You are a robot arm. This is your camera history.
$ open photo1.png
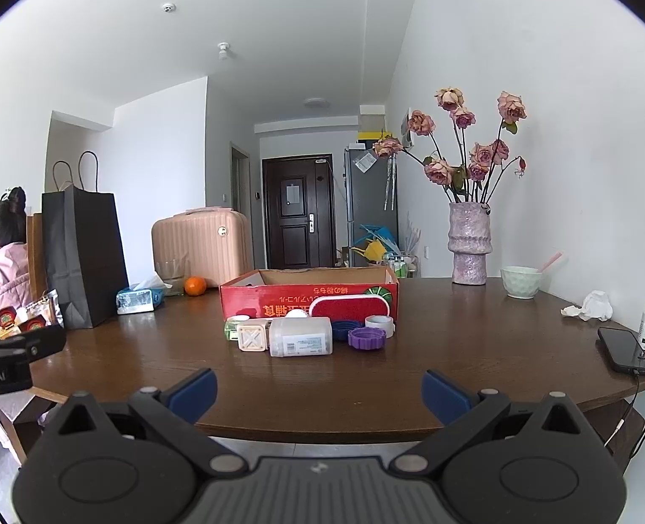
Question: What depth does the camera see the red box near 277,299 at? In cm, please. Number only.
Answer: 55.1

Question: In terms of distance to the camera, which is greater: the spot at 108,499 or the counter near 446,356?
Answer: counter near 446,356

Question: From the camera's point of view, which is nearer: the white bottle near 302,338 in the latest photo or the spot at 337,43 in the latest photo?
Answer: white bottle near 302,338 in the latest photo

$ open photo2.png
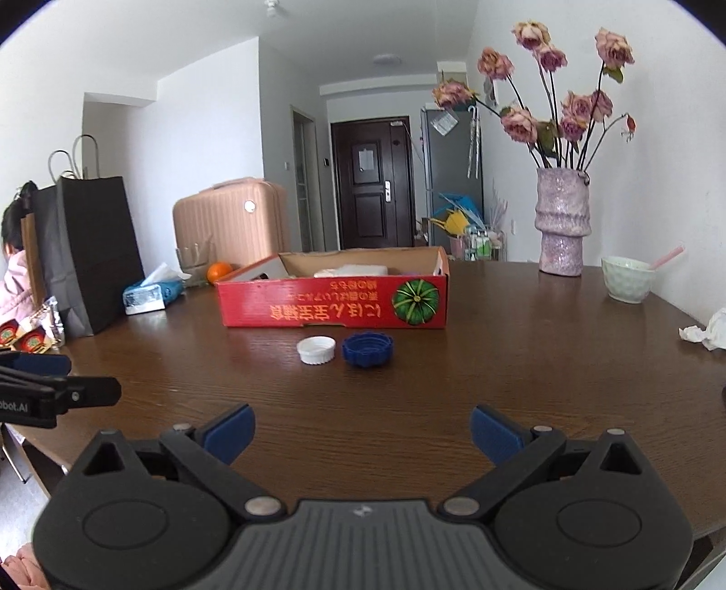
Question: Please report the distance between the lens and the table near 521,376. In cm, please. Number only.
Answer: 30.1

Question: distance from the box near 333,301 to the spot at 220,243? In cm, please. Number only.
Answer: 51.7

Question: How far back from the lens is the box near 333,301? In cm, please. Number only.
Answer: 43.0

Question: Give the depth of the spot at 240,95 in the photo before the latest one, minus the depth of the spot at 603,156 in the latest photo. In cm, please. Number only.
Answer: 287.6

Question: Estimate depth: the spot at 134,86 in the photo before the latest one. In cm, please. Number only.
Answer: 262.9

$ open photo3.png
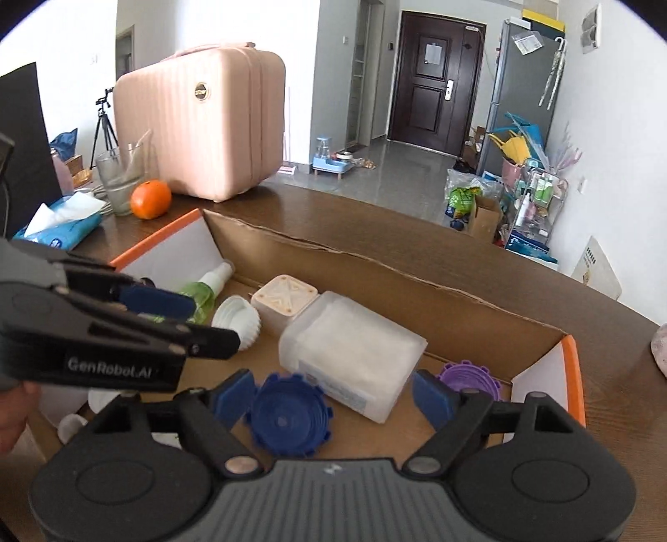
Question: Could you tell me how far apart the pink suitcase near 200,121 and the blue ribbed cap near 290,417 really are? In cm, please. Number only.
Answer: 37.6

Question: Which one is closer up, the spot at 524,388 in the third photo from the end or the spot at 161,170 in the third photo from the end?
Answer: spot at 524,388 in the third photo from the end

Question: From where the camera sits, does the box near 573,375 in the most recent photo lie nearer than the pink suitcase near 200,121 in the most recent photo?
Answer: yes

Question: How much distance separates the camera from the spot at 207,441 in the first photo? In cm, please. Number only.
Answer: 5.7

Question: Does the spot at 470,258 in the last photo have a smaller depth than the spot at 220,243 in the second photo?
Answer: yes

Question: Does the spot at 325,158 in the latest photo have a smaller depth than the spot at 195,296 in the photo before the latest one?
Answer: no

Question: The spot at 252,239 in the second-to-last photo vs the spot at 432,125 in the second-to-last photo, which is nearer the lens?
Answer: spot at 252,239 in the second-to-last photo

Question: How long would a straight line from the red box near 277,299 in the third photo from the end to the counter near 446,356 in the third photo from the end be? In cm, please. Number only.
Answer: 30.4

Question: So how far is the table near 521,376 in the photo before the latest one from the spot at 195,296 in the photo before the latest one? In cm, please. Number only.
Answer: 66.2

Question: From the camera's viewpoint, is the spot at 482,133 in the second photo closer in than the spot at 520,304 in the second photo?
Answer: no

